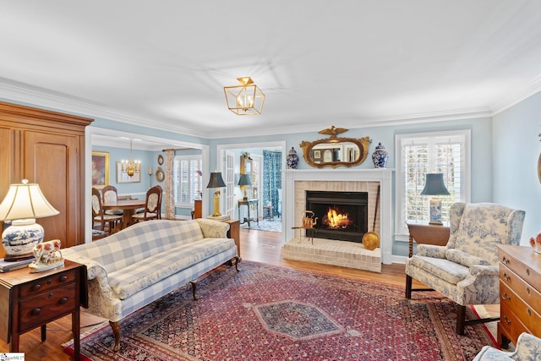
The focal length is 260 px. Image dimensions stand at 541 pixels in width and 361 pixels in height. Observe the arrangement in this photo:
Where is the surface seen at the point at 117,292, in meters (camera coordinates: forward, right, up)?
(2.15, -1.29, -0.94)

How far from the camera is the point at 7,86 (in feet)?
9.09

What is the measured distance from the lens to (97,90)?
117 inches

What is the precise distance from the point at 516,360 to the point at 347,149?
372 cm

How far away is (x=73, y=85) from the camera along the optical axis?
9.23 feet

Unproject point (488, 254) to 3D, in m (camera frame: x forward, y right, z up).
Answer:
(2.58, 2.19, -0.74)

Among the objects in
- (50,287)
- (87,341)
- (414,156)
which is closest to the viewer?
(50,287)

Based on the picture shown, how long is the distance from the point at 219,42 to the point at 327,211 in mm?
3746

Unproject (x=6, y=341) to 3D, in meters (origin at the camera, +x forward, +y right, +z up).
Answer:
(1.64, -1.69, -1.02)

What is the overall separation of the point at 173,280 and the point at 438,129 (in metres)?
4.22

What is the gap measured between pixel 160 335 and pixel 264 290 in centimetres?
126

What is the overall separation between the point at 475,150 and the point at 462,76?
1.77 metres

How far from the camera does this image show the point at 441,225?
11.8 ft

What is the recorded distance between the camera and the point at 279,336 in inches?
88.9

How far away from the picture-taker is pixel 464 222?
2924 millimetres

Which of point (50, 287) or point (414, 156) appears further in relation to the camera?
point (414, 156)

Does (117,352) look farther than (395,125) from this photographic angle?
No

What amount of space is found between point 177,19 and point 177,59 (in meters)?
0.58

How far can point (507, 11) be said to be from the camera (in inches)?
60.2

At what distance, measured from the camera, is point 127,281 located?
2258 mm

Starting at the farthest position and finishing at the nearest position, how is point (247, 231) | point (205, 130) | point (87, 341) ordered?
point (247, 231)
point (205, 130)
point (87, 341)

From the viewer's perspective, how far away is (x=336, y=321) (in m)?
2.49

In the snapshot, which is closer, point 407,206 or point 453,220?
point 453,220
